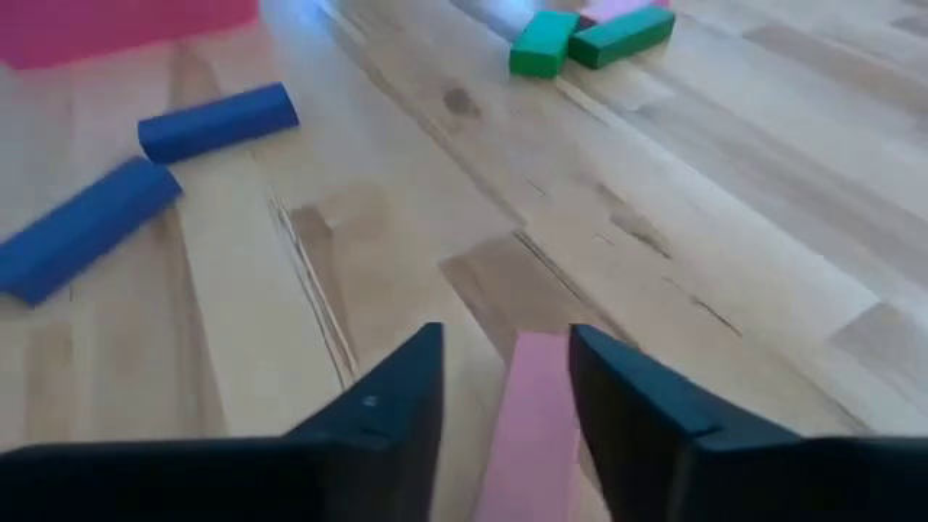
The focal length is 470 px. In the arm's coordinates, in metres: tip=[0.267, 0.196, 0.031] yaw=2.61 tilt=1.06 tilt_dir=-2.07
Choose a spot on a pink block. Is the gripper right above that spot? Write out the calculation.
Pink block: at (535, 421)
Spot straight below the gripper: (517, 416)
Gap right in the picture ≈ 0.006 m
Gap up in the picture ≈ -0.002 m
Picture right, in the arm's axes = (cos(yaw), sin(yaw)) = (cos(2.61), sin(2.61)) = (-0.862, 0.507)
Picture up, in the arm's axes = (-sin(yaw), cos(yaw)) = (-0.507, -0.862)
Move = gap right × picture right + gap up × picture up = 0.006 × (-0.862, 0.507) + (-0.002) × (-0.507, -0.862) = (-0.004, 0.005) m
Target = tip + move = (0.267, 0.196) + (-0.004, 0.005) = (0.263, 0.201) m
Distance to move = √((-0.004)² + 0.005²) = 0.006 m
Lined up (within 0.02 m)? 0.006 < 0.02, so yes
